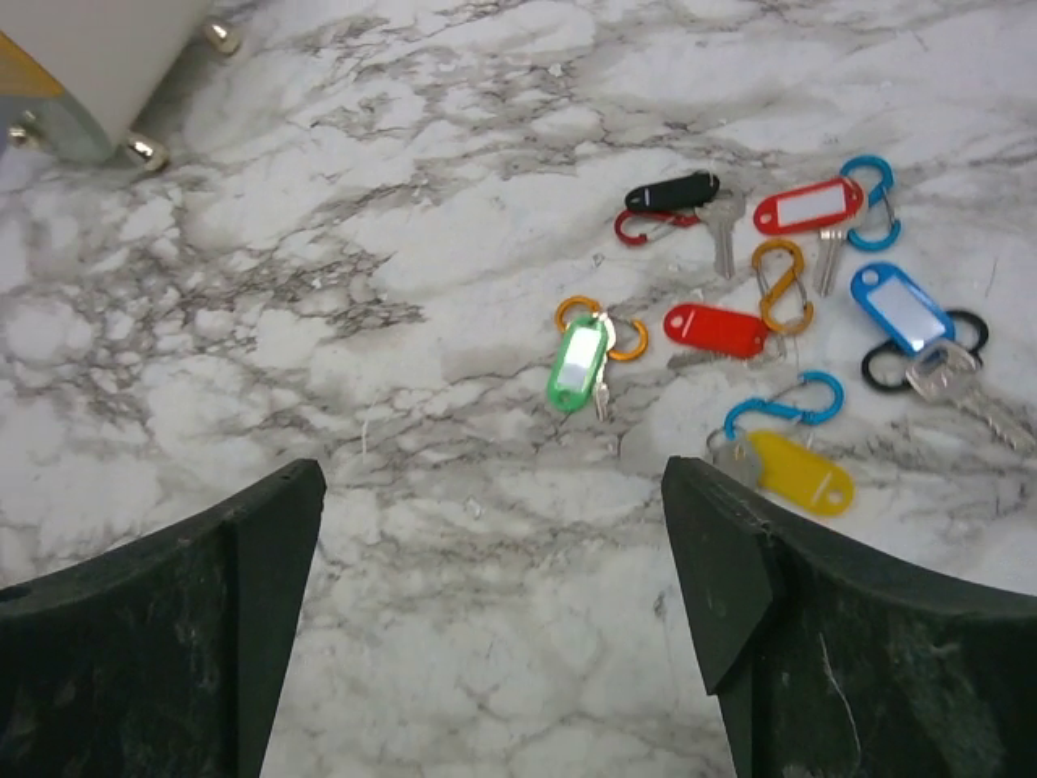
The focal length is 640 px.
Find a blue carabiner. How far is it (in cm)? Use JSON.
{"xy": [798, 414], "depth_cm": 27.0}
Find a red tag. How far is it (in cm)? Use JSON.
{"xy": [733, 333], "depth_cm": 29.5}
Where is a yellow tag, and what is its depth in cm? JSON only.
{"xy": [812, 482], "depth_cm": 25.8}
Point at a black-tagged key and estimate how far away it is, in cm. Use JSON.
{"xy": [686, 193], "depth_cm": 32.7}
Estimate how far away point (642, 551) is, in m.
0.278
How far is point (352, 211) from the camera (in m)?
0.423
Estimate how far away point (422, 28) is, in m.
0.471
